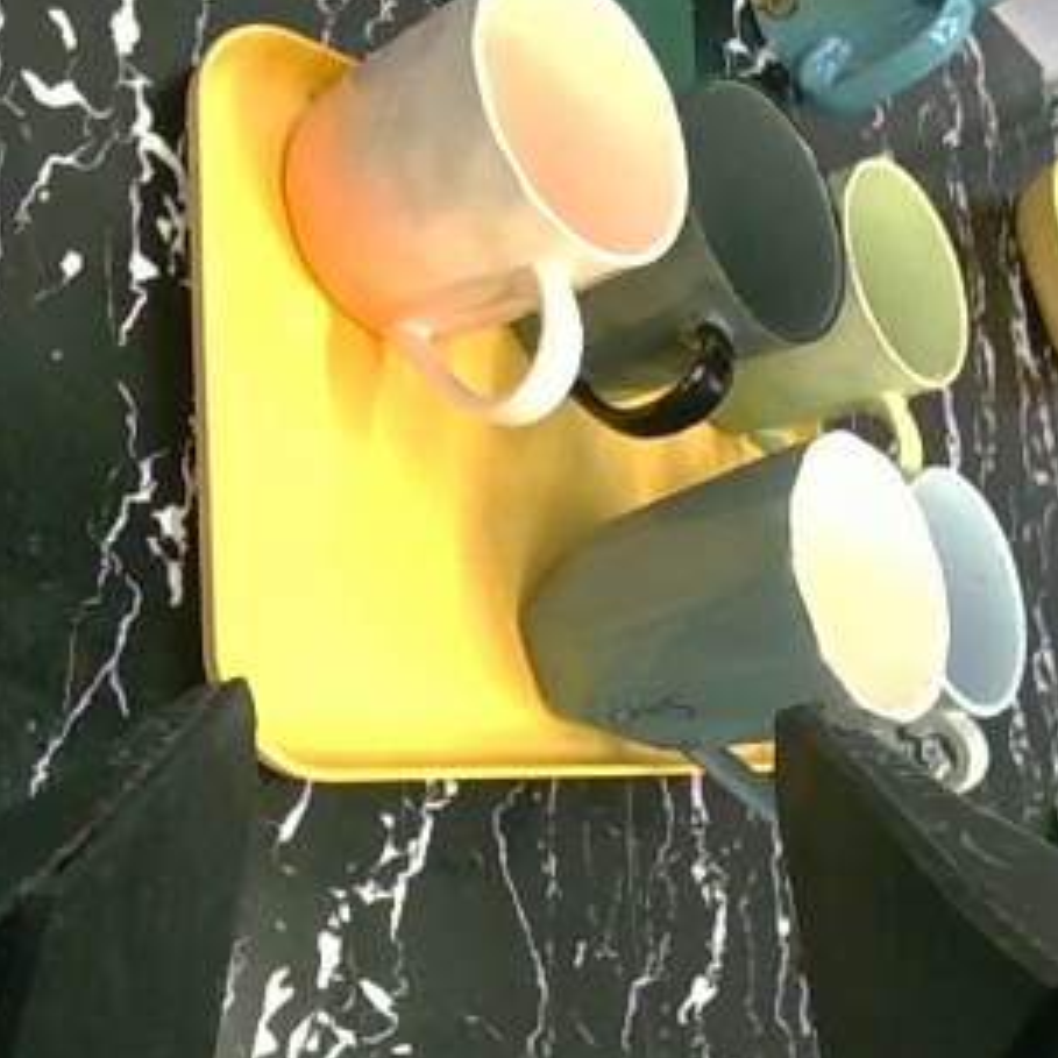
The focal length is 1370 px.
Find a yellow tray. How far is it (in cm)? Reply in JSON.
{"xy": [385, 525], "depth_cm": 40.4}
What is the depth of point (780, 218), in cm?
46.6
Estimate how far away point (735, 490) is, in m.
0.380
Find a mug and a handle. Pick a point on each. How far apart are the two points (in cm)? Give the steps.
Mug: at (494, 165), depth ≈ 34.5 cm
Handle: at (556, 357), depth ≈ 35.6 cm
Gap across the image ≈ 5.0 cm
Depth gap = 35.6 - 34.5 = 1.1 cm
Distance = √(gap across the image² + depth gap²) = √(5.0² + 1.1²) = 5.1 cm
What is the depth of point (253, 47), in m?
0.396
